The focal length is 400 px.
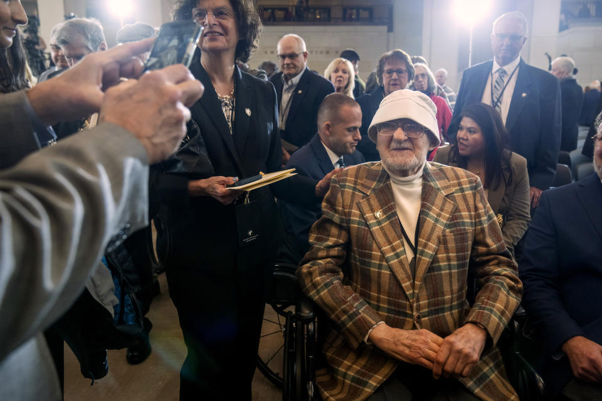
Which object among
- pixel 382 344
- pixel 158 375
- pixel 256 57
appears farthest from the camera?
pixel 256 57

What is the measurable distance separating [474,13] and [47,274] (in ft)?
44.7

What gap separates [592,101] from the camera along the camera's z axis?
6.99 m

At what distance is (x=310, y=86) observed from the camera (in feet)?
12.0

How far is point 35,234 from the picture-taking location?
48cm

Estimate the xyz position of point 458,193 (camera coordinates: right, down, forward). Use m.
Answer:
(0.69, -0.03, 1.75)

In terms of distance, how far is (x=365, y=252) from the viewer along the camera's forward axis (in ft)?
5.58

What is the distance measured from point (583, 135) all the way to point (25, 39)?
901 centimetres

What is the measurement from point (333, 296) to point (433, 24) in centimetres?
1240

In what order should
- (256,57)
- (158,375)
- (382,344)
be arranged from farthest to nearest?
(256,57), (158,375), (382,344)

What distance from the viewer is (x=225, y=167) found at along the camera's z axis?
1646 millimetres

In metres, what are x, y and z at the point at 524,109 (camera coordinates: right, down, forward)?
(1.83, -0.74, 3.27)

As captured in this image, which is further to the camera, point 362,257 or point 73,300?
point 362,257

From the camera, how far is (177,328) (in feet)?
10.1

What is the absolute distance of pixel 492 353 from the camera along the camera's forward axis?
160 cm

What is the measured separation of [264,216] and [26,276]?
128 cm

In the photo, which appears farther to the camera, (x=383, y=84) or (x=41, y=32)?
(x=41, y=32)

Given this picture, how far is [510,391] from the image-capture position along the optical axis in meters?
1.50

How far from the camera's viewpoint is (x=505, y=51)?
339 cm

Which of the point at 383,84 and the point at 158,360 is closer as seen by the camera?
the point at 158,360

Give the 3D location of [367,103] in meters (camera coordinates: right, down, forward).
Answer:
(0.61, -0.90, 3.71)

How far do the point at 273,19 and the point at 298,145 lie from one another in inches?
451

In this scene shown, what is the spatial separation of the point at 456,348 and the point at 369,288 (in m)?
0.41
